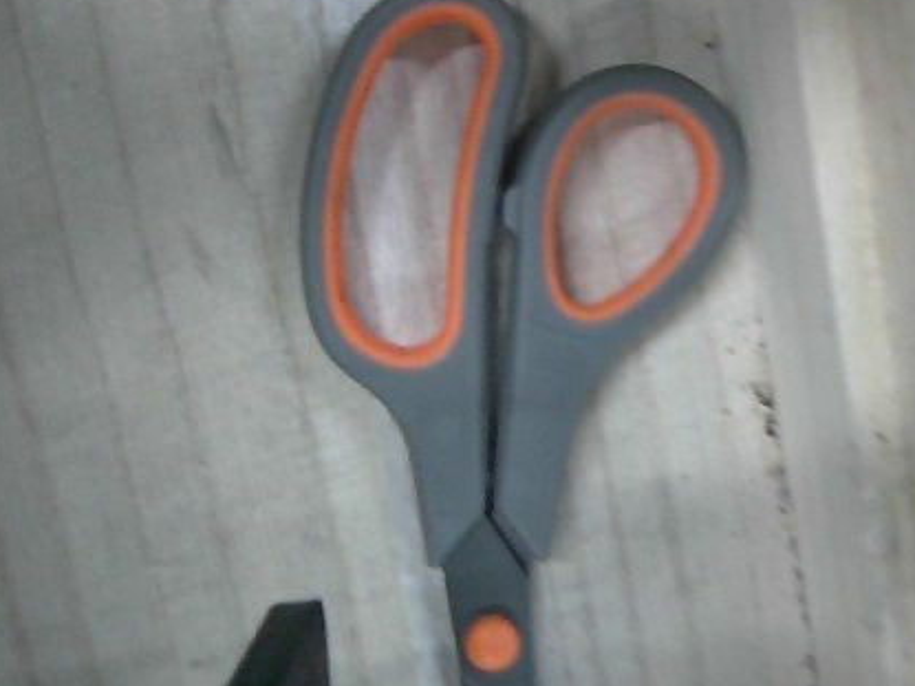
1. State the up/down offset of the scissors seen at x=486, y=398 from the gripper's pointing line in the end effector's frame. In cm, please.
up by 2.7
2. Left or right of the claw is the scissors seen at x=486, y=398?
left
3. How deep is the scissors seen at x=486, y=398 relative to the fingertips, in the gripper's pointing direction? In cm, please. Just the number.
3.1
